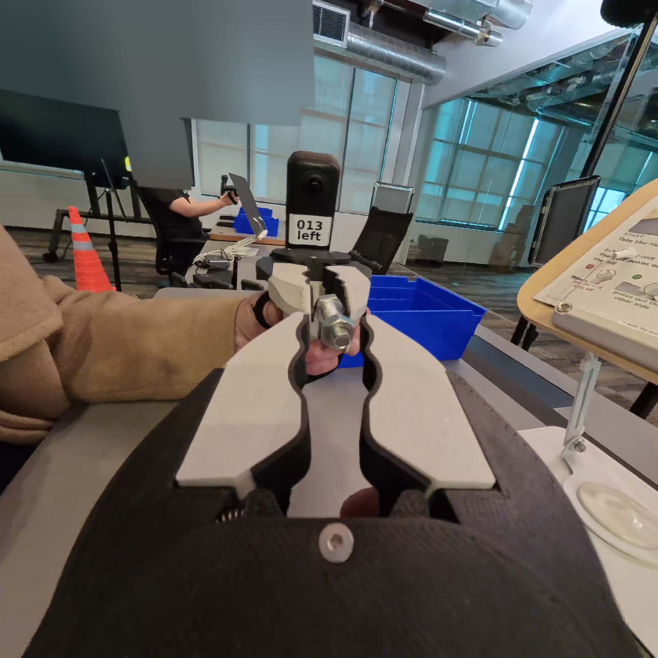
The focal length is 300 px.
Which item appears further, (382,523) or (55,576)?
(55,576)

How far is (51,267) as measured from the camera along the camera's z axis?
3.06 metres

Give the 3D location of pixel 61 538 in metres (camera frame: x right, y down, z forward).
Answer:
(-0.190, 0.149, 0.212)

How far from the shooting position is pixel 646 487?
303mm

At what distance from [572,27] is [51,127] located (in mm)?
4795

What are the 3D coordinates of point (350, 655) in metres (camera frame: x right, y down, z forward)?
(0.003, 0.043, 0.038)

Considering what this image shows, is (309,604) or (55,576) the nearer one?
(309,604)

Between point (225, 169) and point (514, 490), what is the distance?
5381 millimetres

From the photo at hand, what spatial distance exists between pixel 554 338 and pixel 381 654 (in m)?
3.64

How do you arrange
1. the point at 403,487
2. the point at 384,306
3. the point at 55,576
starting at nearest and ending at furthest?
the point at 403,487
the point at 55,576
the point at 384,306

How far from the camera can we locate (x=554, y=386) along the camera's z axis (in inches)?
19.34

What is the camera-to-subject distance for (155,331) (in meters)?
0.31

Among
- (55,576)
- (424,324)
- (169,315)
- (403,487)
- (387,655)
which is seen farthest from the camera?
(424,324)

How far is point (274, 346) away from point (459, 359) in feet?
1.68

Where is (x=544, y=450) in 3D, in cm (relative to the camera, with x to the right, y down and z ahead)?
(25.6, 14.4, 34.1)

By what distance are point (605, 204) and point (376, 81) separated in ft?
13.18

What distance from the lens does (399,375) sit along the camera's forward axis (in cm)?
9.2

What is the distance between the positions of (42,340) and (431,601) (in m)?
0.35

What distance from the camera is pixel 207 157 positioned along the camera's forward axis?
4464 mm

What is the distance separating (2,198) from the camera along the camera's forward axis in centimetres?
377.9

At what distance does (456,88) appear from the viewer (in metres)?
3.96

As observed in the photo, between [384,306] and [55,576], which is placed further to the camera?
[384,306]

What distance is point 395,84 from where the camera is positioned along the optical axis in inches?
183.76
